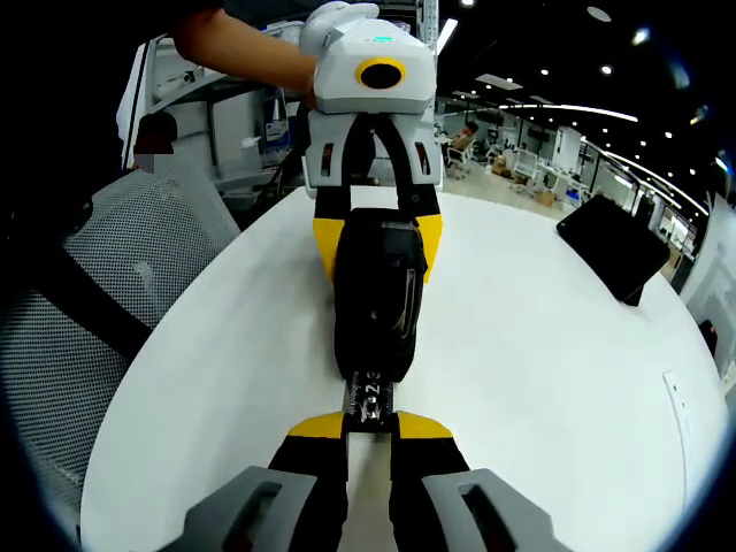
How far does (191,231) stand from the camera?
0.245 meters

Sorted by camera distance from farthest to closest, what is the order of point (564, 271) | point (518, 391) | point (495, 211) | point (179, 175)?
point (495, 211) > point (564, 271) > point (179, 175) > point (518, 391)

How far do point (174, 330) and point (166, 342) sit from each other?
15 mm

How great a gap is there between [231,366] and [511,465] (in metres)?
0.197

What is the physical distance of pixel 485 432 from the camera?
0.391ft

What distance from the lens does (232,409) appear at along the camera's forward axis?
124 millimetres

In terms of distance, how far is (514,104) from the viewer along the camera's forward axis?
3.484 m

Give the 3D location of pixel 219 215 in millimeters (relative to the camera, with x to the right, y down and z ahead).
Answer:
(-221, -110, 291)

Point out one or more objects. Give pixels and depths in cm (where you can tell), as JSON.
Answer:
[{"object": "case", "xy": [377, 288], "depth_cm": 11.2}, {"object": "mesh chair", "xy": [104, 299]}]

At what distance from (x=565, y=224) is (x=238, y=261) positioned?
1.856 ft

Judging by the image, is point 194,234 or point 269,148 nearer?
point 194,234

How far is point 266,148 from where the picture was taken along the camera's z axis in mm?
2106

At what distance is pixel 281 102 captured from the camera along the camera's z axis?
6.544 feet

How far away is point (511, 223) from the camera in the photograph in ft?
1.232

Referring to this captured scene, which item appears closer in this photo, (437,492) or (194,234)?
(437,492)

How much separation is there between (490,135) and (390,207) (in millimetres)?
5620

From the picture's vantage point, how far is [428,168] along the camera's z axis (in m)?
0.151

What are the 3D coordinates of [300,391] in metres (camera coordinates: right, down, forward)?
(-0.045, 0.063, 0.140)
